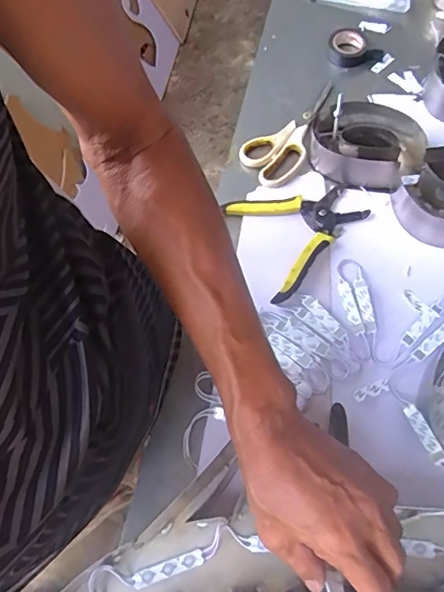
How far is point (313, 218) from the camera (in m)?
0.551
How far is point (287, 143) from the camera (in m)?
0.616
